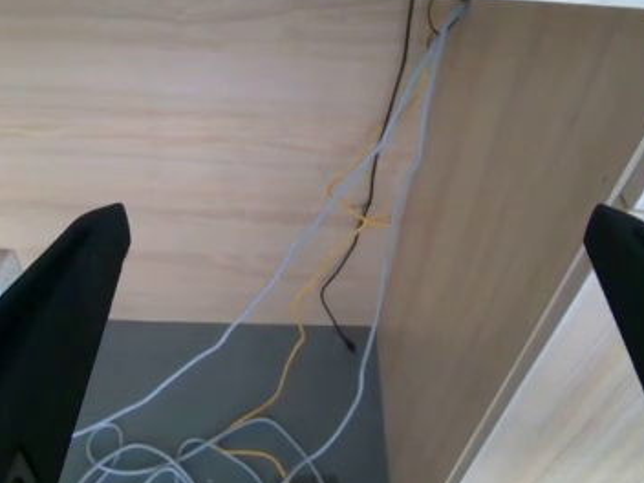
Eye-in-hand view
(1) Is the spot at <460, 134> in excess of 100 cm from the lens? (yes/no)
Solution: no
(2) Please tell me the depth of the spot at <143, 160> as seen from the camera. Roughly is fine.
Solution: 102 cm
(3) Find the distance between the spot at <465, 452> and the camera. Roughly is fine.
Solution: 70 cm
